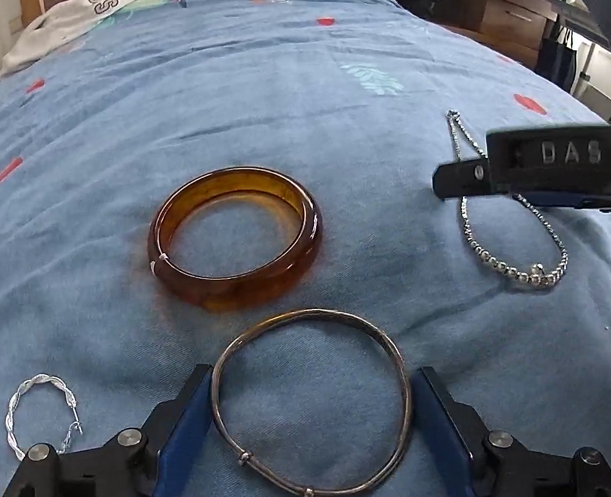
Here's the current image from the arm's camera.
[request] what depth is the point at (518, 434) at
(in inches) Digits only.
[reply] 3.4
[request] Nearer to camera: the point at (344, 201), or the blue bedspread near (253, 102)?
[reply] point at (344, 201)
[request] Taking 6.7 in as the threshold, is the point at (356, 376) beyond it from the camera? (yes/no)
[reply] no
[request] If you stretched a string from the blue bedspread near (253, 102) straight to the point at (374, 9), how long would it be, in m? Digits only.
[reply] 0.748
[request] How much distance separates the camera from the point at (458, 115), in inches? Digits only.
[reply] 9.7
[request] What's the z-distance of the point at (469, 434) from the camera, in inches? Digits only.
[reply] 2.7
